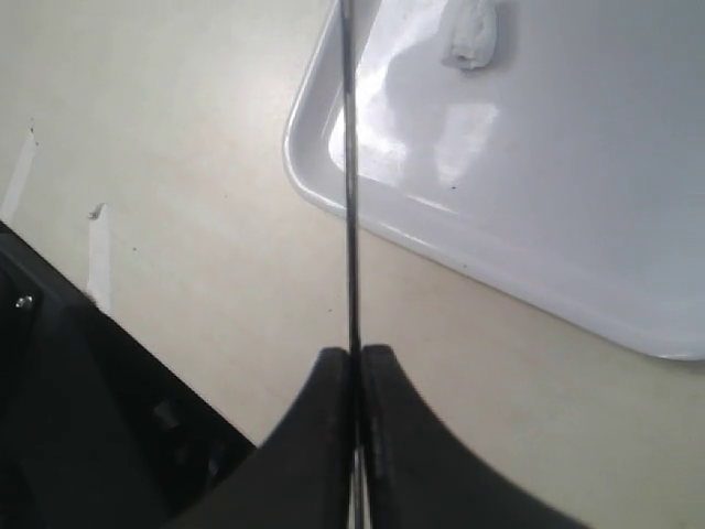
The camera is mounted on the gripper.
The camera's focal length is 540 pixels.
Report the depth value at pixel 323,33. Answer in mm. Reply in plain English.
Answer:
Seen from the camera, pixel 323,33 lies at a depth of 249 mm.
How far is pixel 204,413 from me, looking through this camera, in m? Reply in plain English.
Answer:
In camera coordinates, pixel 204,413 has a depth of 0.286 m.
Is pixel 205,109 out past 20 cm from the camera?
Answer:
yes
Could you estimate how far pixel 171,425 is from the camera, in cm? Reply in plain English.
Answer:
From where the picture was taken, pixel 171,425 is about 32.2 cm away.
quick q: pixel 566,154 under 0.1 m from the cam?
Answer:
no
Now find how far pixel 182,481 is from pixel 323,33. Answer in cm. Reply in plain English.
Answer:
The distance separating pixel 323,33 and pixel 182,481 is roughly 28.0 cm.
